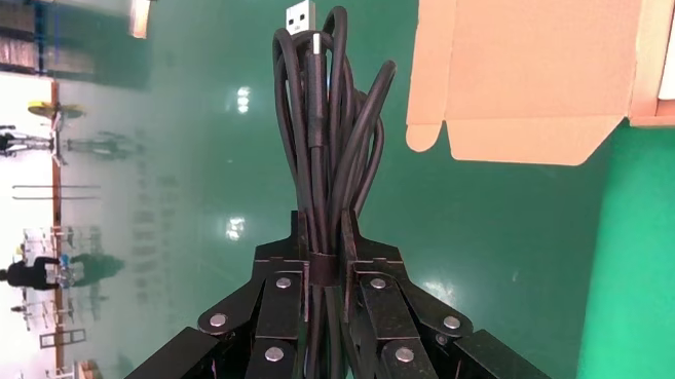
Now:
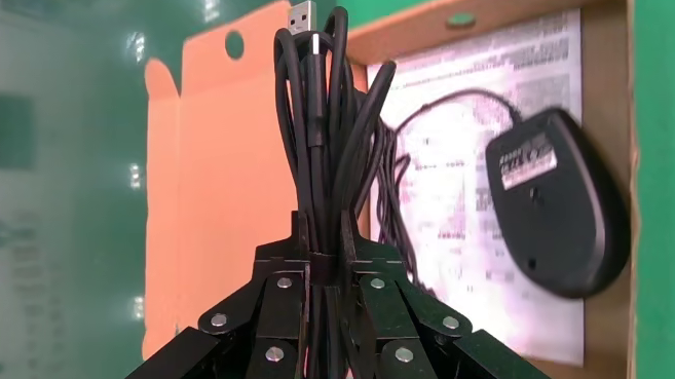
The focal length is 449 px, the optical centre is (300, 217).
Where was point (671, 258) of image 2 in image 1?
out of view
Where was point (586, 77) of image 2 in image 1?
out of view
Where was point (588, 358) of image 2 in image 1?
out of view
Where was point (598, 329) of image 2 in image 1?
out of view
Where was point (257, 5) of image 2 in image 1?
out of view
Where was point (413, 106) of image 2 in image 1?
out of view
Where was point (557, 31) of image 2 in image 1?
out of view
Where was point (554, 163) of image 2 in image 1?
out of view
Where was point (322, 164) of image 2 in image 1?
moved
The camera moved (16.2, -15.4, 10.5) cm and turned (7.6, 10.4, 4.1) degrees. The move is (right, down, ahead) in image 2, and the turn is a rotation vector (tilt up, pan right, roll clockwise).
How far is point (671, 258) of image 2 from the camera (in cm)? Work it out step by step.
Same point in image 1: out of view, so can't triangulate
Depth by eye ≈ 22.6 cm
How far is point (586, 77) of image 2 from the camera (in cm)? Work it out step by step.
Same point in image 1: out of view, so can't triangulate
Depth by eye ≈ 24.7 cm
